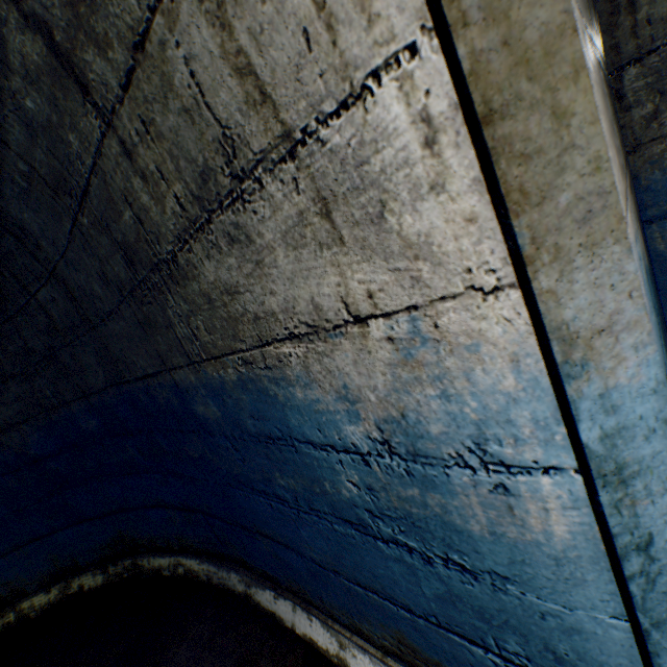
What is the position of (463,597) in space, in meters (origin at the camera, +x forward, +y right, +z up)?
(0.87, 0.34, -0.69)

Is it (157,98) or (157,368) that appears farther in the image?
(157,368)

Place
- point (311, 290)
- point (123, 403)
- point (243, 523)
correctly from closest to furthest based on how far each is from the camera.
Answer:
1. point (311, 290)
2. point (243, 523)
3. point (123, 403)

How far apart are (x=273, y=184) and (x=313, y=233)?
121 millimetres

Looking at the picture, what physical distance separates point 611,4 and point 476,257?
1726 mm

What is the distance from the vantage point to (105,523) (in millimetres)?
2838

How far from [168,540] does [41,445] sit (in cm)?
128

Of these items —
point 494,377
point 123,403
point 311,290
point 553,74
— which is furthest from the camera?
point 123,403

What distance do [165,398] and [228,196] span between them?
1.26 m

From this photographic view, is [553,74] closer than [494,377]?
Yes

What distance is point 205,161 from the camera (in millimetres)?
717

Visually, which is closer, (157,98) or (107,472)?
(157,98)

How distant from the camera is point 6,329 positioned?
2307 mm

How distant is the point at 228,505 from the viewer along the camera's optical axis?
5.93 feet

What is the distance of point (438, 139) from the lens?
1.46 ft

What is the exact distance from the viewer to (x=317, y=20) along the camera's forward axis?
0.46m

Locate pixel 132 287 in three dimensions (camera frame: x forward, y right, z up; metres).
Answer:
(1.28, -0.77, 0.18)

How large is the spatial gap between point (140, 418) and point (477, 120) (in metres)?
2.25

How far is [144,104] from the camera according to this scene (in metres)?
0.74

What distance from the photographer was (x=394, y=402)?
701 millimetres

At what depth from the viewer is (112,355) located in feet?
5.95

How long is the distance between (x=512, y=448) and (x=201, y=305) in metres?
0.88

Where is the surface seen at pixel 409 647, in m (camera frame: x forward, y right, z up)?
(1.22, 0.28, -1.15)
